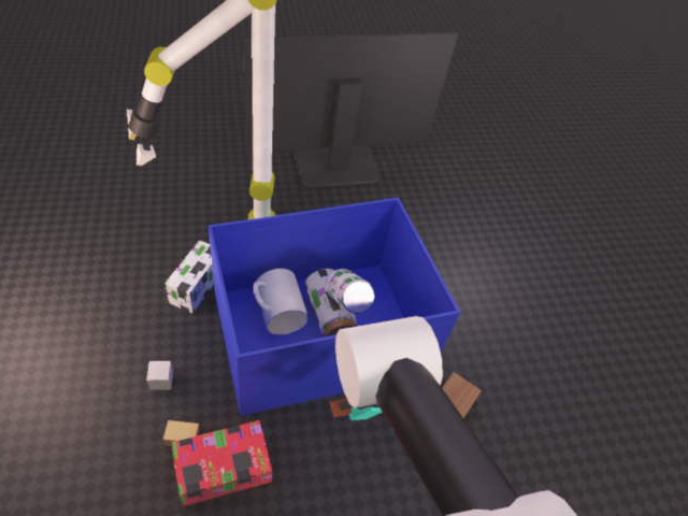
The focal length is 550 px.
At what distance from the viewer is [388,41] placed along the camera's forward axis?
128.3 centimetres

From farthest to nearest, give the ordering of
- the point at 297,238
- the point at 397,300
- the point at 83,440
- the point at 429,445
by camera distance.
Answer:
the point at 397,300 → the point at 297,238 → the point at 83,440 → the point at 429,445

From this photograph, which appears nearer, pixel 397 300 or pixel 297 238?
pixel 297 238

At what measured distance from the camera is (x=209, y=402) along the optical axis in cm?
104.5

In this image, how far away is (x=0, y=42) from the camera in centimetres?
176.8

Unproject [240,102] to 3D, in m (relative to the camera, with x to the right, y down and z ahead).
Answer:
(-0.325, -0.487, 1.693)

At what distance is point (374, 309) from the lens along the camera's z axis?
1235 millimetres

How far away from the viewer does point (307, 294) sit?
124.0 centimetres

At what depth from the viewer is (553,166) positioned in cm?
165.7

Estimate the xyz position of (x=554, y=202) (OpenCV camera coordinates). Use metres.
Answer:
(0.577, -0.152, 1.550)

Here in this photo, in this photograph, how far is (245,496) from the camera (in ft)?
3.095

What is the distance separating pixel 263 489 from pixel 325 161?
0.899 meters

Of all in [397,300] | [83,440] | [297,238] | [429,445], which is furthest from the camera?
[397,300]

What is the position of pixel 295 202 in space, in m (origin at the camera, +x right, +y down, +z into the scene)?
(-0.129, -0.146, 1.432)

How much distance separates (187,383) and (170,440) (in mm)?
130

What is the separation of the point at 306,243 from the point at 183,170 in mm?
504

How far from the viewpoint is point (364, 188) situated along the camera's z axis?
1.498 metres

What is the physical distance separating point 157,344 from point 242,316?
18.6 centimetres

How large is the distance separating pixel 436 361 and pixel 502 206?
0.985 meters

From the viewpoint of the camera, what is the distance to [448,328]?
1.019m

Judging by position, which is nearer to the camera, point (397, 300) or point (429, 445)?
point (429, 445)

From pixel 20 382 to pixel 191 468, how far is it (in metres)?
0.405

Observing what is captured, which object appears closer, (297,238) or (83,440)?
(83,440)
